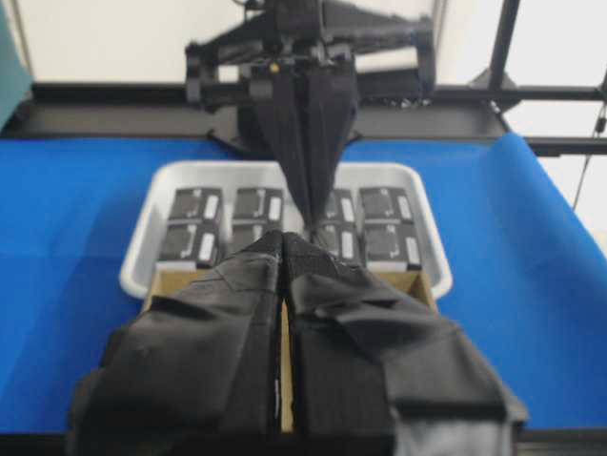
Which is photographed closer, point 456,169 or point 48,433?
point 48,433

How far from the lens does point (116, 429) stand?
0.163ft

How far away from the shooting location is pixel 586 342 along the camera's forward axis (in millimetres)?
517

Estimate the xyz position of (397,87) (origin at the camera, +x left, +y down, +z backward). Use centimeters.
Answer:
(-5.4, -8.0, -34.5)

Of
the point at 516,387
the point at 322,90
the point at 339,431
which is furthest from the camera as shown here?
the point at 516,387

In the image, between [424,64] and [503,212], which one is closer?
[424,64]

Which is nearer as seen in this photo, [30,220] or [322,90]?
[322,90]

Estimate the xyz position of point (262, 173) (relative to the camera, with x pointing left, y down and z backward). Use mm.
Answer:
(42, -56, -620)

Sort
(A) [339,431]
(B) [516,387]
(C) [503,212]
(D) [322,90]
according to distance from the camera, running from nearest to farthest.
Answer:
(A) [339,431] < (D) [322,90] < (B) [516,387] < (C) [503,212]

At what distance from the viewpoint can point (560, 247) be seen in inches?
24.12

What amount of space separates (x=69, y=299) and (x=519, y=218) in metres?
0.459

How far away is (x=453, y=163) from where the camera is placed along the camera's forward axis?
0.744 meters

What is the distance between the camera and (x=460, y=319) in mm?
531

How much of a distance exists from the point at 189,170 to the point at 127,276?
0.536ft

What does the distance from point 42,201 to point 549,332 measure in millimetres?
515

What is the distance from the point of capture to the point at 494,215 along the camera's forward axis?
2.165 ft

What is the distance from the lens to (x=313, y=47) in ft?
1.037

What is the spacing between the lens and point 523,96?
0.904 meters

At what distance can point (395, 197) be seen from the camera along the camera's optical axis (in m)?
0.590

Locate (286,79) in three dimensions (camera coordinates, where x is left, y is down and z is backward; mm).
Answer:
(9, -78, -318)

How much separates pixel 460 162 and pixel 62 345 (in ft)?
1.640

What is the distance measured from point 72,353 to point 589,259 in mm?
483

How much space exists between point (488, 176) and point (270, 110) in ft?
1.511
